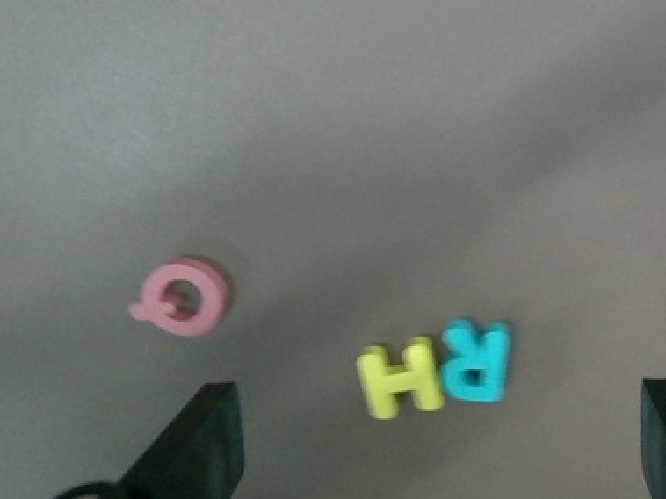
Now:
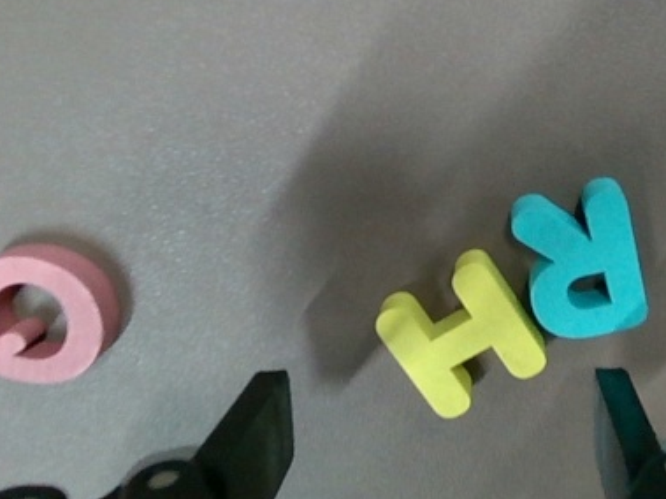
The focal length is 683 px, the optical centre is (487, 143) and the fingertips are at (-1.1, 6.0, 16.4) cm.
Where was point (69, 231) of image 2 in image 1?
[221, 245]
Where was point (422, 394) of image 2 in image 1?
[366, 402]
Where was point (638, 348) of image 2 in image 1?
[493, 414]
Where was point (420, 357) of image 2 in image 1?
[373, 382]
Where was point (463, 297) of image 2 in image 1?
[407, 359]
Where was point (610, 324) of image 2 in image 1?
[480, 397]
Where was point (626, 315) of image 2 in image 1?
[490, 394]
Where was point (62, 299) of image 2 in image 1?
[205, 293]
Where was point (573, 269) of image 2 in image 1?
[468, 364]
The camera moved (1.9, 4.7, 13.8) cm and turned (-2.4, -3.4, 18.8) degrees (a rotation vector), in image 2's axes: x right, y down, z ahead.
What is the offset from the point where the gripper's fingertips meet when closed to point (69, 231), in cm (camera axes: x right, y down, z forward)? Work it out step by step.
In image 1: (221, 245)
Lens distortion: small
With the camera's turn undone = (221, 245) rotated by (2.4, 3.4, -18.8) degrees = (309, 286)
Shift in x = 309 - 69 = 240 px
Pixels from centre = 309 - 487 = -178 px
Depth = (focal length × move right - pixels from centre × move ahead) / shift = (683 × 1.9 - (-178) × 13.8) / 240 = (1297.7 - (-2456.4)) / 240 = 3754.1 / 240 = 15.6 cm
Right of the camera = (x - centre x) × depth / focal length = (69 - 487) × 15.6 / 683 = -9.5 cm
Down from the camera = (y - centre y) × depth / focal length = (231 - 143) × 15.6 / 683 = 2.0 cm
Offset = (right, down, depth) - fingertips = (-9.5, 2.0, 15.6) - (-1.1, 6.0, 16.4) = (-8.4, -4.0, -0.8) cm
Would the fingertips close on that exact spot? no
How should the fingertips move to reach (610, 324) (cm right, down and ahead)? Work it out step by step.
In image 1: (480, 397)
Lens distortion: small
With the camera's turn undone = (480, 397) rotated by (2.4, 3.4, -18.8) degrees = (597, 349)
Shift in y = 349 - 324 = 25 px
Pixels from centre = 349 - 143 = 206 px
Depth = (focal length × move down - pixels from centre × move ahead) / shift = (683 × 4.7 - 206 × 13.8) / 25 = (3210.1 - 2842.8) / 25 = 367.3 / 25 = 14.7 cm
Right of the camera = (x - centre x) × depth / focal length = (610 - 487) × 14.7 / 683 = 2.6 cm
Down from the camera = (y - centre y) × depth / focal length = (324 - 143) × 14.7 / 683 = 3.9 cm
Offset = (right, down, depth) - fingertips = (2.6, 3.9, 14.7) - (-1.1, 6.0, 16.4) = (3.7, -2.1, -1.7) cm
Would the fingertips close on that exact spot? no
